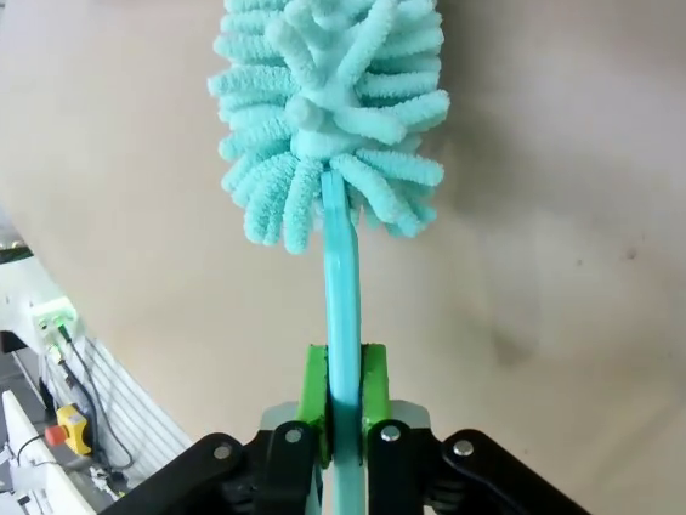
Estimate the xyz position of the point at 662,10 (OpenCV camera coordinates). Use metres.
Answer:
(0.153, -0.119, 0.146)

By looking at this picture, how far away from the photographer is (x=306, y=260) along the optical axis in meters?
0.263

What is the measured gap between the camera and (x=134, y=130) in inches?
13.00

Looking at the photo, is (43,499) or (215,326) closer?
(215,326)

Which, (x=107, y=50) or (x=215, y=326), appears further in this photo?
(x=107, y=50)

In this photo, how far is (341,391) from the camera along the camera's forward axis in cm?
12.1

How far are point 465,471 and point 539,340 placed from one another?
0.450 ft

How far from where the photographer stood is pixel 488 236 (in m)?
0.209

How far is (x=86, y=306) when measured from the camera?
15.94 inches

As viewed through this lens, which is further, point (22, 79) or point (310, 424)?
point (22, 79)

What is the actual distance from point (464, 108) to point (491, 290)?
92mm

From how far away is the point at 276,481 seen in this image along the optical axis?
3.27 inches

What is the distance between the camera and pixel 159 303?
33.8 cm

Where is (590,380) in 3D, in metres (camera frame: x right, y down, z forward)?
(0.125, 0.062, 0.192)

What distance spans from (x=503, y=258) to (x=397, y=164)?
0.370ft

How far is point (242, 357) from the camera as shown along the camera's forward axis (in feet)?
0.986

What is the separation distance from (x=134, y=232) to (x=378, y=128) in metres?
0.299

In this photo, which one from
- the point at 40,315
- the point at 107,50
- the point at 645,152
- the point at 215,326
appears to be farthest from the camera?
the point at 40,315

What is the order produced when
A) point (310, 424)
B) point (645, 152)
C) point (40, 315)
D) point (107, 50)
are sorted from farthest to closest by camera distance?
point (40, 315), point (107, 50), point (645, 152), point (310, 424)

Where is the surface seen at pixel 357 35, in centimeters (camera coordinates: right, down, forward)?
(0.4, -5.9, 10.7)

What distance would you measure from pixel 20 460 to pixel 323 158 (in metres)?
1.079

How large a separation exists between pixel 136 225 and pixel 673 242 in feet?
1.222

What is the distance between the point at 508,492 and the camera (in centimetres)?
7.9
